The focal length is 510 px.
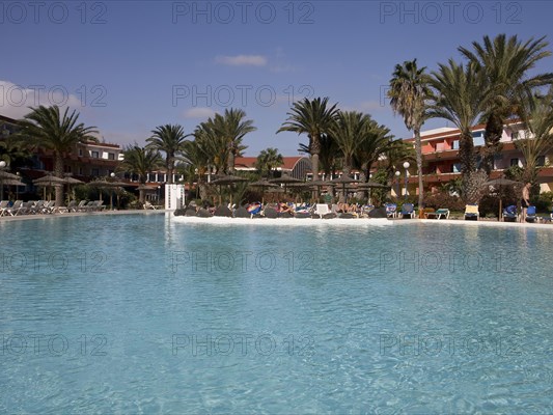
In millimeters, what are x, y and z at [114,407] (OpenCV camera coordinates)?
(-1370, 1691, 4282)

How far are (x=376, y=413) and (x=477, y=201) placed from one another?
97.9ft

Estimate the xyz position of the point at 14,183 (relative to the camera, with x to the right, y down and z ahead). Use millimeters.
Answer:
(-17212, -1599, 33131)

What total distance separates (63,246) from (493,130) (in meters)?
25.5

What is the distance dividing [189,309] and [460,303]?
166 inches

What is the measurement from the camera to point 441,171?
169 feet

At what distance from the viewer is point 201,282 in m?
9.45

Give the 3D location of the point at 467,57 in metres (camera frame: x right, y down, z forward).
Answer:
(11.35, -8.91, 30.18)

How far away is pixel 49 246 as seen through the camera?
1517 centimetres

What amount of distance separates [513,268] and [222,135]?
39.9 metres

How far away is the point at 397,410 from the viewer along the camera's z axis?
14.1 feet

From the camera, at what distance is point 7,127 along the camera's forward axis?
4700 cm

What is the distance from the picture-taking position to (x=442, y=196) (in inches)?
1469

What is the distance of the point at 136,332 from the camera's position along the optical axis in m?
6.31

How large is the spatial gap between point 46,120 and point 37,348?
39143 mm

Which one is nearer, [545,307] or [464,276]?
[545,307]

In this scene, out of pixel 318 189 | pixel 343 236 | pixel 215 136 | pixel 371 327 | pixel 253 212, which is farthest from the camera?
pixel 215 136

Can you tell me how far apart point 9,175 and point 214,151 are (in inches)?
829

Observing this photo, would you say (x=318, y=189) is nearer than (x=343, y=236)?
No

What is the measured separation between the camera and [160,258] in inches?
496

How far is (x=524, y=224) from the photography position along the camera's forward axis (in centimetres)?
2464

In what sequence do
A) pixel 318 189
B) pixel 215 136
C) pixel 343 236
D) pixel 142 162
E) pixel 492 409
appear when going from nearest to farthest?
1. pixel 492 409
2. pixel 343 236
3. pixel 318 189
4. pixel 215 136
5. pixel 142 162

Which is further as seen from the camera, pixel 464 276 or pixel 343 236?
pixel 343 236
